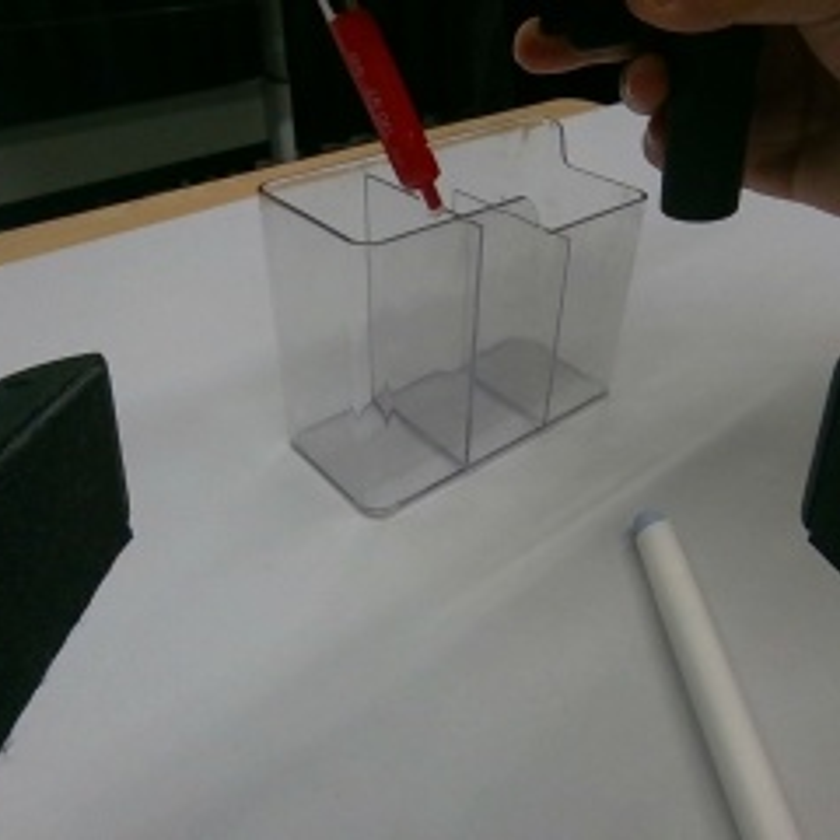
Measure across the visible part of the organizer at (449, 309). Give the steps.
Real size ≈ 13.3 cm
Opposite edges: (282, 358), (629, 275)
Size in pixels = √((629 − 282)² + (358 − 275)²) = 357 px
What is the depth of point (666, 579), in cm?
23.0
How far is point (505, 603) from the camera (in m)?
0.24
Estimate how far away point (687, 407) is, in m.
0.32
